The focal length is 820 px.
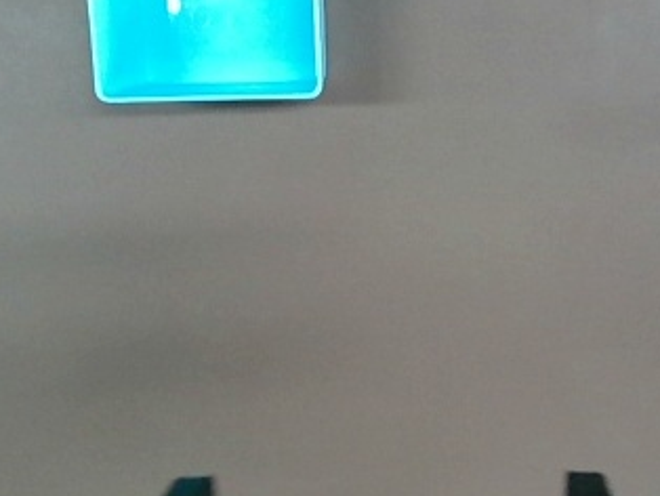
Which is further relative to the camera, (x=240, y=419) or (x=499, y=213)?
(x=240, y=419)

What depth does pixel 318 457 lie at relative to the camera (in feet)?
2.115

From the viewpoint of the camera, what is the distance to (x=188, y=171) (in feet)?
1.991

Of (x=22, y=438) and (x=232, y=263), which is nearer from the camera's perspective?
(x=232, y=263)

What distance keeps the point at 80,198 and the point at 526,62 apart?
33.7 centimetres

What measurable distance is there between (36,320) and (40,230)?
6.9 centimetres

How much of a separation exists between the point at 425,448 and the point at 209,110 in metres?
0.302

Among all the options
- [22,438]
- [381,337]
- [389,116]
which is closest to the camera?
[389,116]

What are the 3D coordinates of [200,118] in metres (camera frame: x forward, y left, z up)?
(0.597, 0.091, 0.093)

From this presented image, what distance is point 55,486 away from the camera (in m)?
0.676

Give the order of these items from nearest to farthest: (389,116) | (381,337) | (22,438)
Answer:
1. (389,116)
2. (381,337)
3. (22,438)

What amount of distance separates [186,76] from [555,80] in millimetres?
263

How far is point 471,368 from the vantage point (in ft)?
2.016

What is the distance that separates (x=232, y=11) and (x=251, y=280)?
0.638 feet

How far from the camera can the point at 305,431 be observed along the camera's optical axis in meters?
0.641

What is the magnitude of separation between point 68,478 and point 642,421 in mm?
446

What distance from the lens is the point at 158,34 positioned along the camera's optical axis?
0.587m

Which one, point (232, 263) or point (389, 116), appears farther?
point (232, 263)

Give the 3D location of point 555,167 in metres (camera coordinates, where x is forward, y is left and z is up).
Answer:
(0.573, -0.164, 0.059)

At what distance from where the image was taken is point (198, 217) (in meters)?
0.614

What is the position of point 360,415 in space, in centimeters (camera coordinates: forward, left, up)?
(63.3, -2.5, -12.7)

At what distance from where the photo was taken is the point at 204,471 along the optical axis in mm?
658

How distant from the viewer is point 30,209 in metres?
0.627
